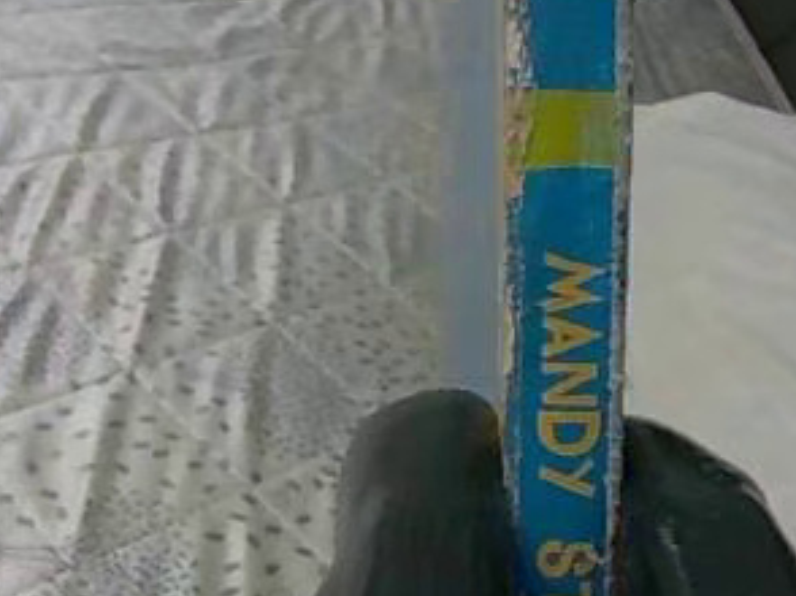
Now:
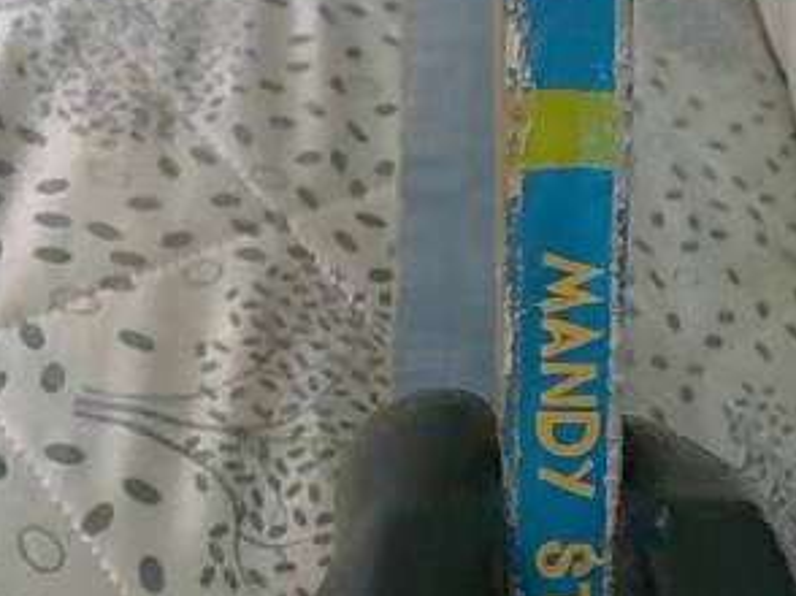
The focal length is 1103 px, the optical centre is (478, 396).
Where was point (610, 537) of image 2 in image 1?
on the gripper
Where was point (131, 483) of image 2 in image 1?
out of view
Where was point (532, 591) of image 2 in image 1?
on the gripper
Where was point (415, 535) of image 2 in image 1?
on the gripper
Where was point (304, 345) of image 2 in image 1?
out of view
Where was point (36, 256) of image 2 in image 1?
out of view
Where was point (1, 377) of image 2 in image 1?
out of view
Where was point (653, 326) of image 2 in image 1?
out of view
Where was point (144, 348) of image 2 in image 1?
out of view
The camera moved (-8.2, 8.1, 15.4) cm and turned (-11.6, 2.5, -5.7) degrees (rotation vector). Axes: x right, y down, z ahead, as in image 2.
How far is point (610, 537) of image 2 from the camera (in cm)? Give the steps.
In image 1: it moves with the camera, so can't triangulate
Depth ~ 7.4 cm
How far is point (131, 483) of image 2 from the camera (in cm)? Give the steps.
In image 1: out of view, so can't triangulate
Depth ~ 25.4 cm
